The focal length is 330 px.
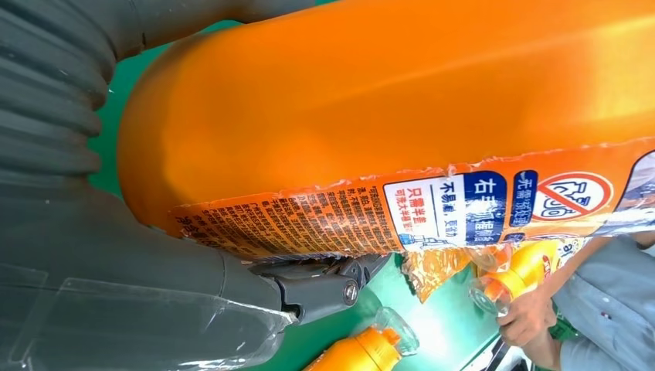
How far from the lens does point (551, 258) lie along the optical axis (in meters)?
0.507

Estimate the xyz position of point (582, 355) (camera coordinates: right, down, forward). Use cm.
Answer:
(67.4, 43.7, 86.8)

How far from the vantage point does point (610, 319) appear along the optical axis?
80.2cm

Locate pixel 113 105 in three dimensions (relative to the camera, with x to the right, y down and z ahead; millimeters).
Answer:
(-128, -51, 199)

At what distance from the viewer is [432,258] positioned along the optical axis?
17.48 inches

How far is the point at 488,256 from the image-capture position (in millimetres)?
414

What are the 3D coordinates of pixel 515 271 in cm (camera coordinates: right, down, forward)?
(28.6, 12.5, 50.0)

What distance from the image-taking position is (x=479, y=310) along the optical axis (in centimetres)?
63.5

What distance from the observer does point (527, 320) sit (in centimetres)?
59.6

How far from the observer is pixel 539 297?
593 mm

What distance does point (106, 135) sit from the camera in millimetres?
203

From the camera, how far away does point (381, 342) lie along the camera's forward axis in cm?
39.2
